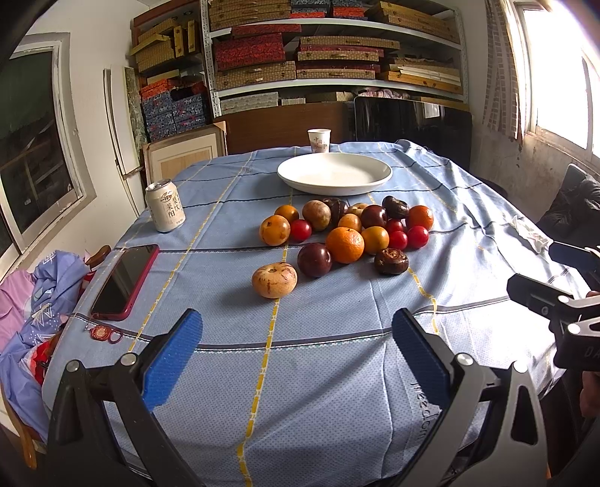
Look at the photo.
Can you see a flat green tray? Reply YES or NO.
NO
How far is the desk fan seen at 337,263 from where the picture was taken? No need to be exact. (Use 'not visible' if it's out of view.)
not visible
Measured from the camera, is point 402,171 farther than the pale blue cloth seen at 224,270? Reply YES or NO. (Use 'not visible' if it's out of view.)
YES
